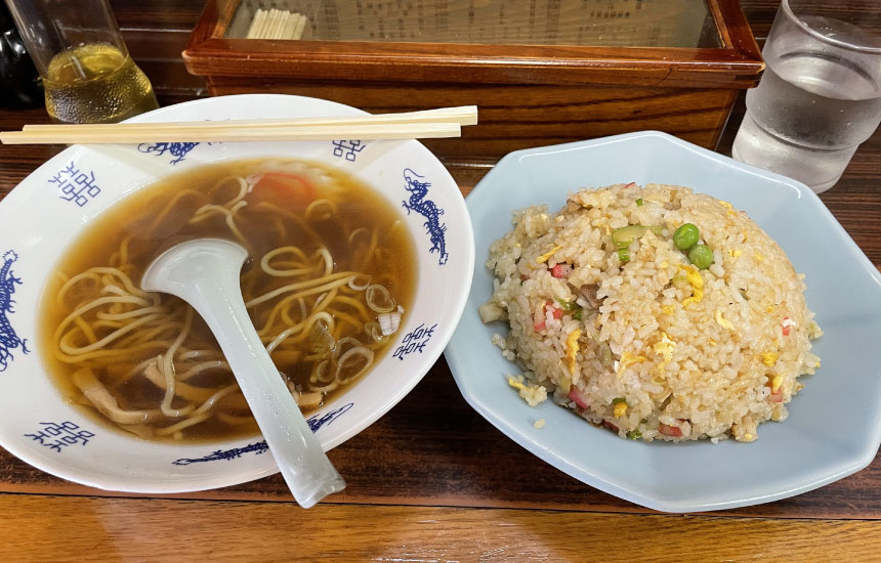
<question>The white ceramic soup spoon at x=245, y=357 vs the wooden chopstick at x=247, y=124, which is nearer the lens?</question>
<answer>white ceramic soup spoon</answer>
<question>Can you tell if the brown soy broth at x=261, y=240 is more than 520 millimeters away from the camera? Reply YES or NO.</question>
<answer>NO</answer>
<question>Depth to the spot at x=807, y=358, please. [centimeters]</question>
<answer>36.6</answer>
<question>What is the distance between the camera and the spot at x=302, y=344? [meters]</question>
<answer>0.361</answer>
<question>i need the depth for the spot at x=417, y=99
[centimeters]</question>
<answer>45.0</answer>
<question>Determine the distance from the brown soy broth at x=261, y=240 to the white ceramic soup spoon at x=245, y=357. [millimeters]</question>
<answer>87</answer>
